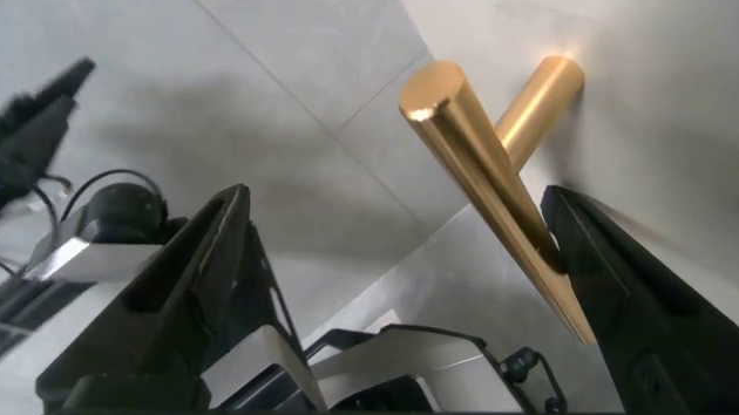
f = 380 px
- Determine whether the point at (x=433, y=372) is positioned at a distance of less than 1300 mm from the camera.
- yep
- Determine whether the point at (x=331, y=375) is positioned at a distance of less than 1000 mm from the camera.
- yep
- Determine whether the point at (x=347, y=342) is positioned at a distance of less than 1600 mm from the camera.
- yep
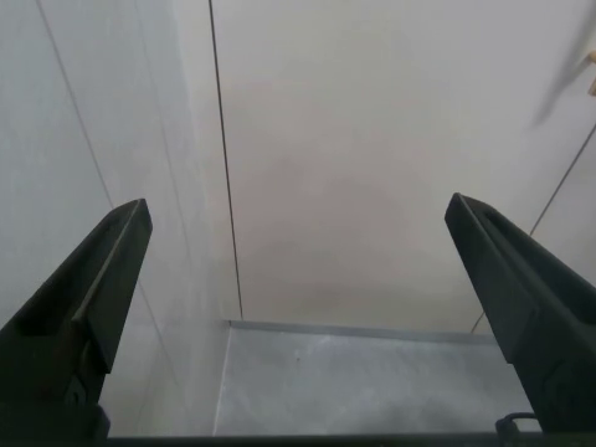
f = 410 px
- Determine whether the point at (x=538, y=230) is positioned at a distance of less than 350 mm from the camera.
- nope
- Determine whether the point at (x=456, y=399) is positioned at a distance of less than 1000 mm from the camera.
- yep
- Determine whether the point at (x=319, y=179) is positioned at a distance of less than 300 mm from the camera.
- nope
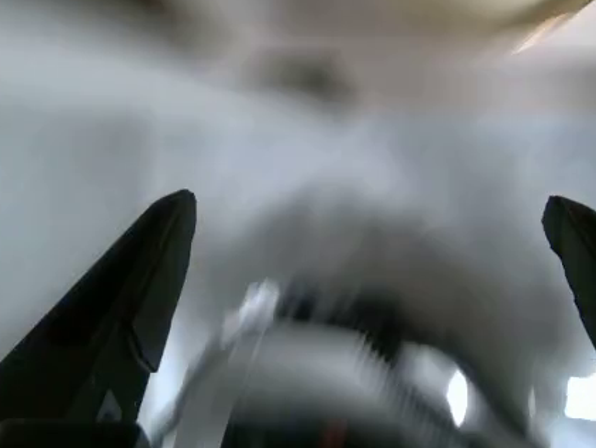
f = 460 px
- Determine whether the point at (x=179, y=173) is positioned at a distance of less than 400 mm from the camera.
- nope
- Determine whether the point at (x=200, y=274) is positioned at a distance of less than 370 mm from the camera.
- nope
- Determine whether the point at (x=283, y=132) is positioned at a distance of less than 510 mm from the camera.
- nope
